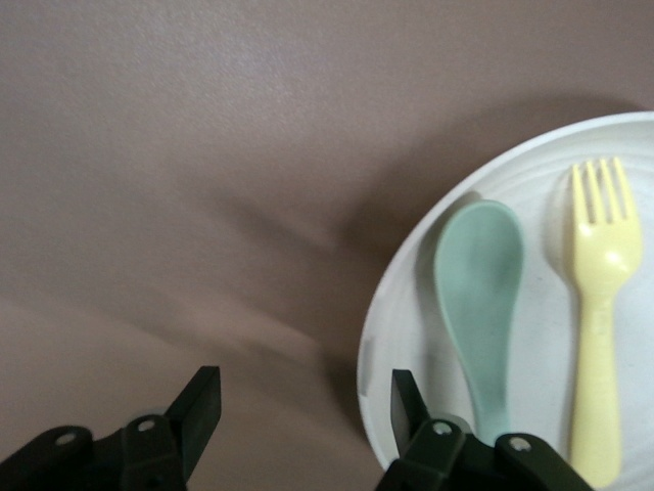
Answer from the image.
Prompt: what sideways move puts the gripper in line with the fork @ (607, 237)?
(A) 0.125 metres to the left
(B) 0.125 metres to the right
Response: B

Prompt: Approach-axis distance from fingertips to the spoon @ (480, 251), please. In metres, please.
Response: 0.008 metres

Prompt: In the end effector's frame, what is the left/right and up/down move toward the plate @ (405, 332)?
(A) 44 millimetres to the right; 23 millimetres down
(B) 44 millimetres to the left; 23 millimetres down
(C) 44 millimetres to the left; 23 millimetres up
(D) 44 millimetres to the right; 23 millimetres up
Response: D

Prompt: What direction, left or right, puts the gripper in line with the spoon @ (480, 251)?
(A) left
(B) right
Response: B

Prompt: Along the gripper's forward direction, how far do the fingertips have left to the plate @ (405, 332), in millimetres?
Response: 19 millimetres

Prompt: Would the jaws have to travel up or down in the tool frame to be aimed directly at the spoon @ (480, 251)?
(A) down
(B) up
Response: B

